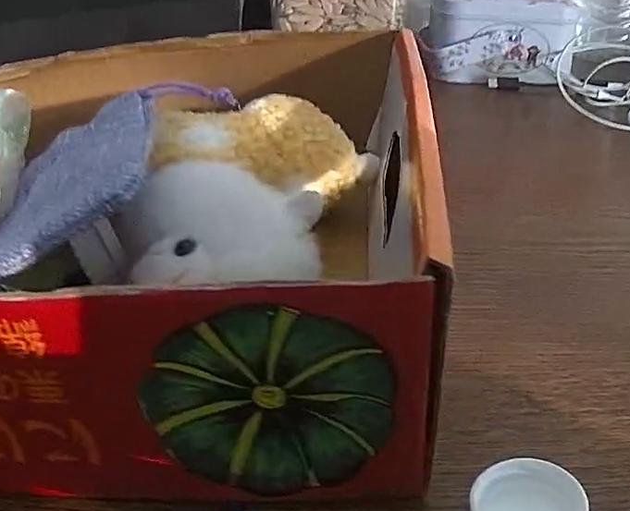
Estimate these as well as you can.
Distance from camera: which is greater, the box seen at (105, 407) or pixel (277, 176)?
Pixel (277, 176).
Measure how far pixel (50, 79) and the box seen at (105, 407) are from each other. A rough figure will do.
255 mm.
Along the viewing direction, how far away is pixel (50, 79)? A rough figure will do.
353 mm.
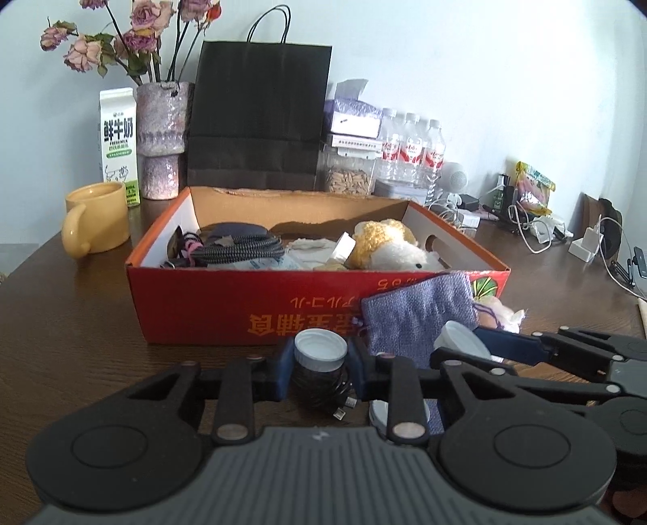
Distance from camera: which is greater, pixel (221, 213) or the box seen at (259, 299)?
Pixel (221, 213).
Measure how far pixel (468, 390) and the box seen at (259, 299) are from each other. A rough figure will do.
158 mm.
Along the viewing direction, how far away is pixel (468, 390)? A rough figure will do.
74 mm.
